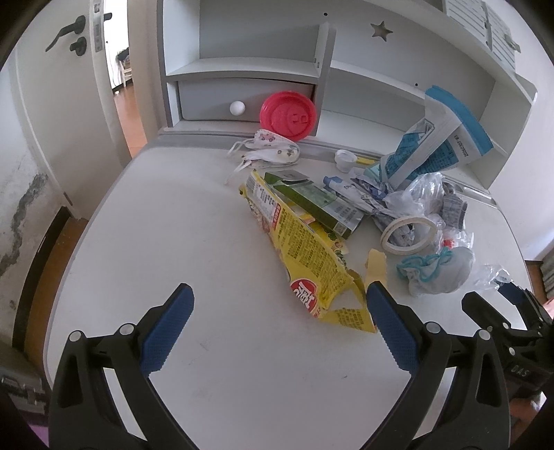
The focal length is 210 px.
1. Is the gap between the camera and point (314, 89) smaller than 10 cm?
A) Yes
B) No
B) No
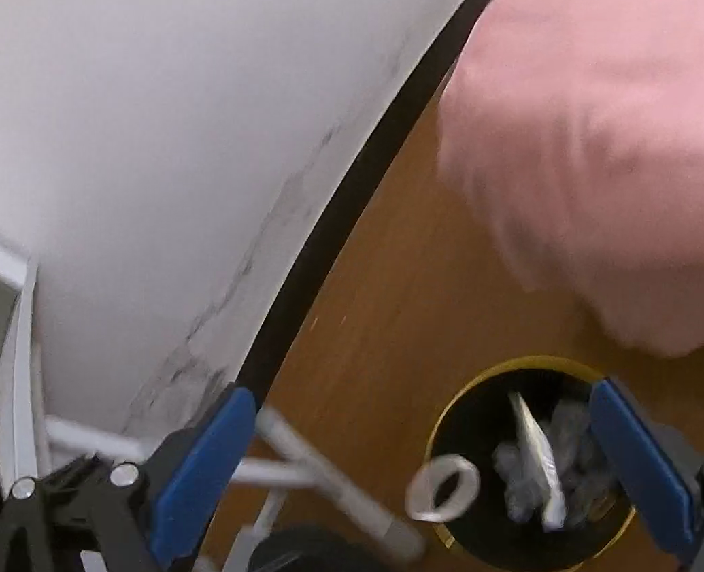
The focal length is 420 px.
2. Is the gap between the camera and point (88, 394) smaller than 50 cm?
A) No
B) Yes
A) No
